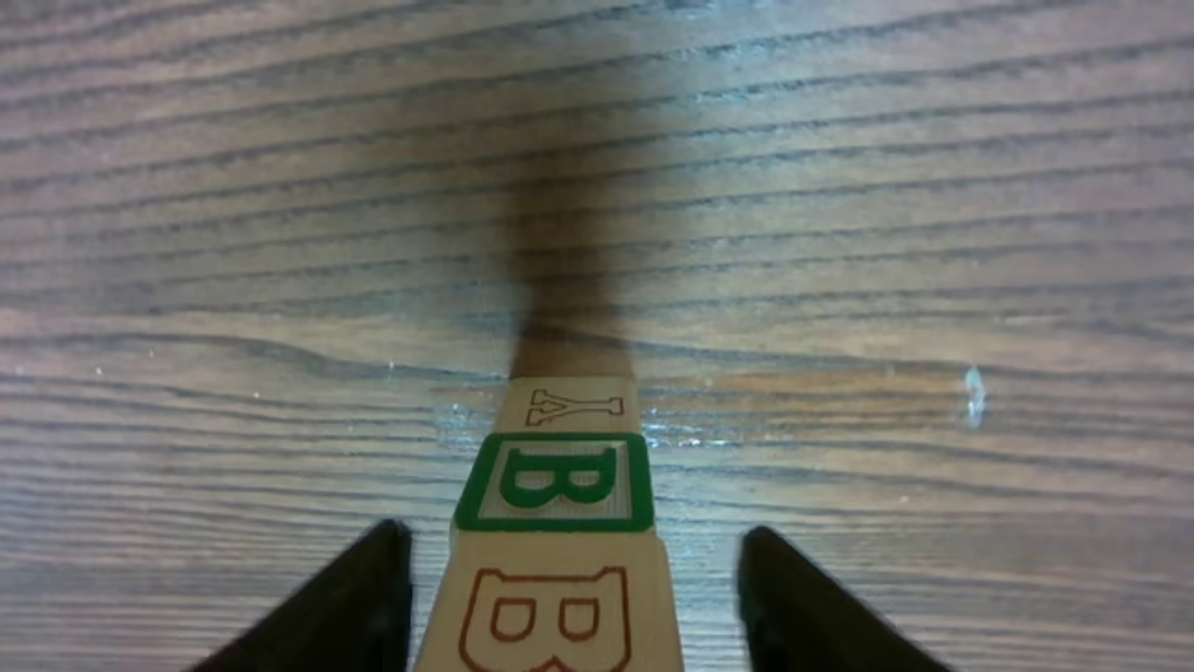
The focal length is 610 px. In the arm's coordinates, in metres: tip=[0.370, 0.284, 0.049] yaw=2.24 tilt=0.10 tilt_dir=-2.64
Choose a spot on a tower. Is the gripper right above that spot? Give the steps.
Tower: at (555, 542)
Spot straight below the gripper: (588, 407)
Offset right in the image ≈ -0.004 m
Offset up in the image ≈ 0.011 m (measured parallel to the ground, though from here the point appears below the landing spot)
Image right, in the arm's axes = (cos(yaw), sin(yaw)) = (cos(2.24), sin(2.24)) = (-0.620, 0.784)
Image up, in the arm's axes = (-sin(yaw), cos(yaw)) = (-0.784, -0.620)
Move = offset right · image right + offset up · image up = -0.004 · (-0.620, 0.784) + 0.011 · (-0.784, -0.620) = (-0.006, -0.010) m
Goal = tip + move = (0.370, 0.284) + (-0.006, -0.010) = (0.364, 0.274) m
Length of the move = √((-0.006)² + (-0.010)²) = 0.012 m
Lined up (within 0.02 m)? 0.012 < 0.02, so yes
